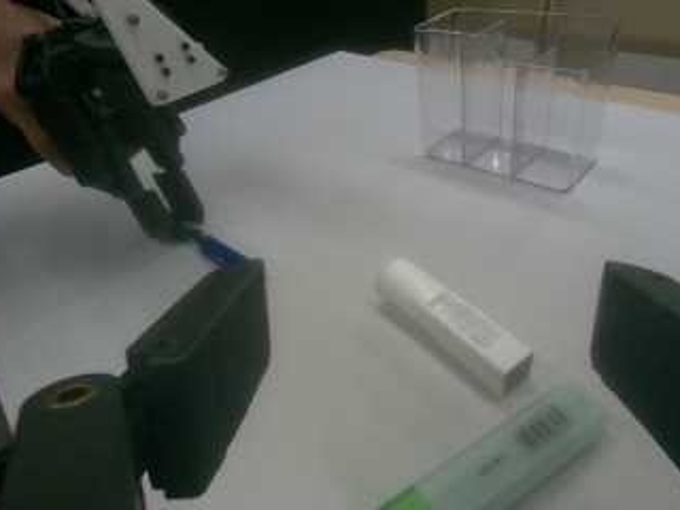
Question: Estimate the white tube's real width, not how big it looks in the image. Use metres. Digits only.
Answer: 0.025

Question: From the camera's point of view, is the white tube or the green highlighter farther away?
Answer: white tube

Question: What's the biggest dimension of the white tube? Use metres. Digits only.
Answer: 0.087

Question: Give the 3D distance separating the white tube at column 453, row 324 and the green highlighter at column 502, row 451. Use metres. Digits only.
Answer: 0.062

